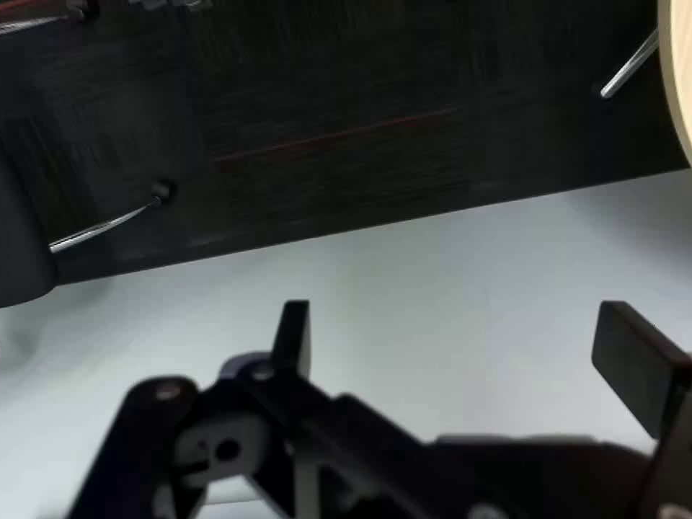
> ok so the surface at (76, 353) and the surface at (111, 88), which one is further away from the camera in this shot
surface at (111, 88)
> Camera-to-surface at (499, 393) range in millimeters?
653
> Depth of the surface at (445, 202) from the viewer in millimeters?
1280
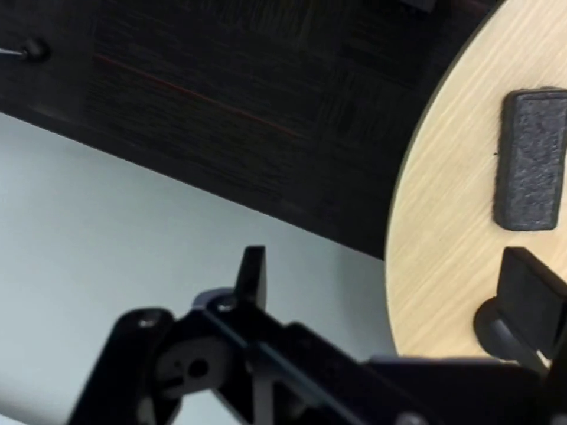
> ok so the surface at (3, 400) and the surface at (32, 119), which one is further away from the camera in this shot
surface at (32, 119)
> Camera-to-surface at (321, 321) range in millimeters?
786
> Depth of the surface at (155, 126) from the viewer in millimeters?
1190
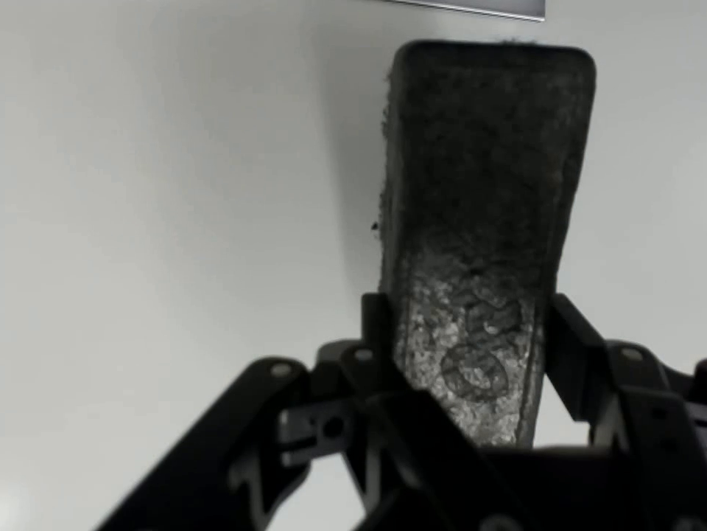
> Camera-to-surface at (447, 281) range in millimeters?
145
> Depth of the surface at (647, 247) from the viewer in millimeters?
336
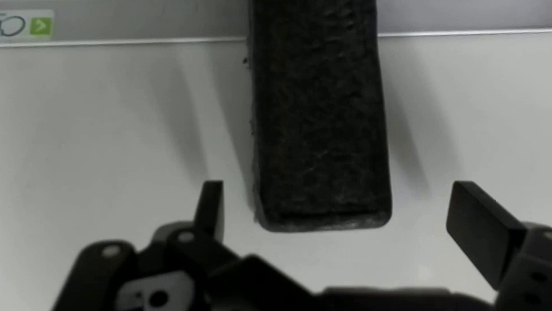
> Camera-to-surface at (451, 93) range in millimeters?
204
> Depth of the surface at (454, 177) from the viewer in millimeters?
192
